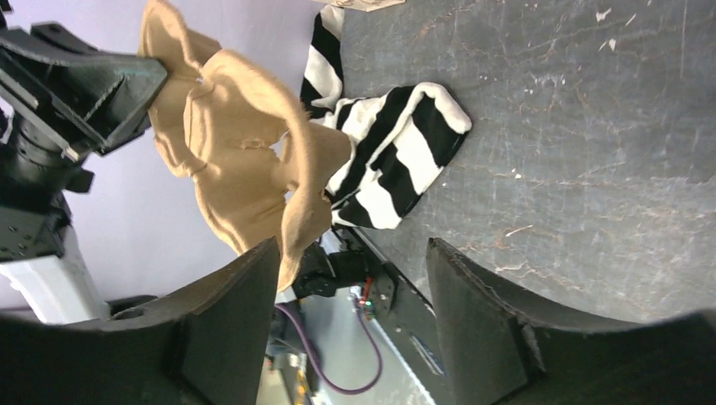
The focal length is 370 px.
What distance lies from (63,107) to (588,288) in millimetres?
433

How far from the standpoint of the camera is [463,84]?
1.346 ft

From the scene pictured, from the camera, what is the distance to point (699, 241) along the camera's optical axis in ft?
0.761

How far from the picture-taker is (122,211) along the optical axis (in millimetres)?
723

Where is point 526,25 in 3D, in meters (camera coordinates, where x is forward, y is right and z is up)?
(0.334, 0.157, 0.164)

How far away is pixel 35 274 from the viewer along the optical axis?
0.381 m

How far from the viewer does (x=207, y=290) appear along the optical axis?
0.295ft

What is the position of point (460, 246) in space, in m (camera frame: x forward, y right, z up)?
(0.433, 0.124, -0.051)

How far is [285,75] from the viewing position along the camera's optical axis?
75.7cm

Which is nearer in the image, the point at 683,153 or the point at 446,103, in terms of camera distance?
the point at 683,153

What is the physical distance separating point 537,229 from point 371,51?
0.395 m

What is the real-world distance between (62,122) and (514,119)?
1.267ft

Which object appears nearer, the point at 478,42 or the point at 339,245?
the point at 478,42

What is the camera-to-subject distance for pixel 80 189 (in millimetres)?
369

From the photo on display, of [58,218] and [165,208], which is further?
[165,208]

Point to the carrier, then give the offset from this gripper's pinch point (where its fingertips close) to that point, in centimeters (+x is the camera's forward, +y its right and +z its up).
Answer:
(236, 160), offset (5.8, -6.6, 4.1)

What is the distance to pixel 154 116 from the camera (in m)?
0.273

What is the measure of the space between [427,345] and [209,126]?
0.424m
